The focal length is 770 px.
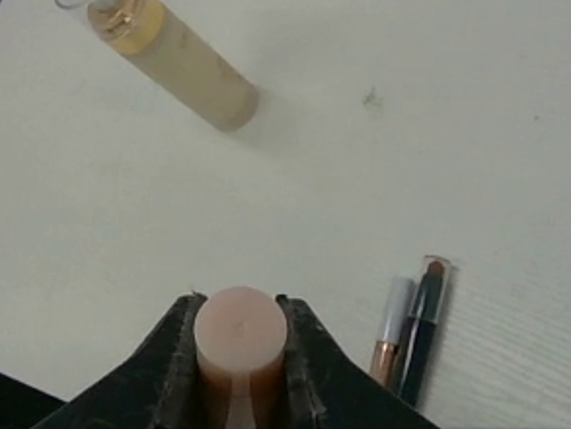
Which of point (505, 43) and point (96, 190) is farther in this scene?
point (96, 190)

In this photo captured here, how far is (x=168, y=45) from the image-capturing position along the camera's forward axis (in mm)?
475

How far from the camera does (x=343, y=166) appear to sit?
50.0 centimetres

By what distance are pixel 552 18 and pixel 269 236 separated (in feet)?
0.719

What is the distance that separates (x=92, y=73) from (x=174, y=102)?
110 mm

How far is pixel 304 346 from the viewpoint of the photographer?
11.2cm

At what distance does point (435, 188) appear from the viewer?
1.516 feet

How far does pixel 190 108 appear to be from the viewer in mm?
588

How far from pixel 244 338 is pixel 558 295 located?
1.085ft

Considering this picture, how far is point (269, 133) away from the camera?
1.774ft

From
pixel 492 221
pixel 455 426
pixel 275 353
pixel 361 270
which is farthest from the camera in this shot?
pixel 361 270

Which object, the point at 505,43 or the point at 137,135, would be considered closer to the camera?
the point at 505,43

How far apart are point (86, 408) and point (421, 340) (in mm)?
352

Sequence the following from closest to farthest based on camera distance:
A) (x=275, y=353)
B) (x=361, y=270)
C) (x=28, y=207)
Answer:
(x=275, y=353)
(x=361, y=270)
(x=28, y=207)

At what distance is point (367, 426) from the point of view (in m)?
0.083

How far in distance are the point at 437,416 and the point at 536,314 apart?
0.075m

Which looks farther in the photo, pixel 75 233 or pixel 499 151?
pixel 75 233

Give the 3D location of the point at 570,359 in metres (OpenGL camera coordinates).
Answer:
(0.142, -0.072, -0.391)

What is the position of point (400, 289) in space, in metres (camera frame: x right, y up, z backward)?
(0.065, -0.043, -0.444)

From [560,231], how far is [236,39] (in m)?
0.290

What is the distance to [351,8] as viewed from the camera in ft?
1.786

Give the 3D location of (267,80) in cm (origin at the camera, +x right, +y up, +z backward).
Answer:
(-1.3, 9.7, -55.9)

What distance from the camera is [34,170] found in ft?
2.156
